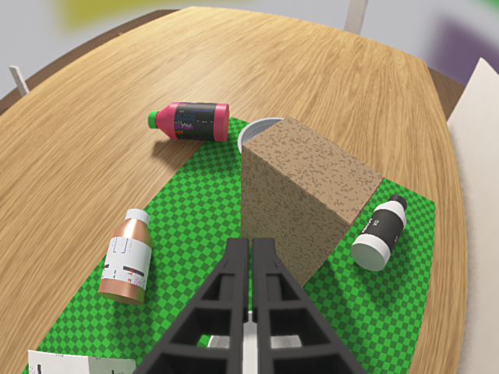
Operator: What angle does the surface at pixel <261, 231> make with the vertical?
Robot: 0 deg
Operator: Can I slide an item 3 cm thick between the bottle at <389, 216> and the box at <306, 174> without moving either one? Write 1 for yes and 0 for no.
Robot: 0
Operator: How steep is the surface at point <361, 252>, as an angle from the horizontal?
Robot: 90 deg
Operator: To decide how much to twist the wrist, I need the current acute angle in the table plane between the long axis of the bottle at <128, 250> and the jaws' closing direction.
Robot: 90 deg
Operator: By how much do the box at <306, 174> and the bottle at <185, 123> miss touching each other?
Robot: 13 cm
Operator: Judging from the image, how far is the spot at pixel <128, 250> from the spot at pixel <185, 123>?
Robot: 21 cm
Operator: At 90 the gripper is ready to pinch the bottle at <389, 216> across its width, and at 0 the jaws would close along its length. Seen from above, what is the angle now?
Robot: 47 deg
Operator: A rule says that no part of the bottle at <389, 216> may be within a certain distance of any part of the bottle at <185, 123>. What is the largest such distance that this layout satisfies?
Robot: 24 cm
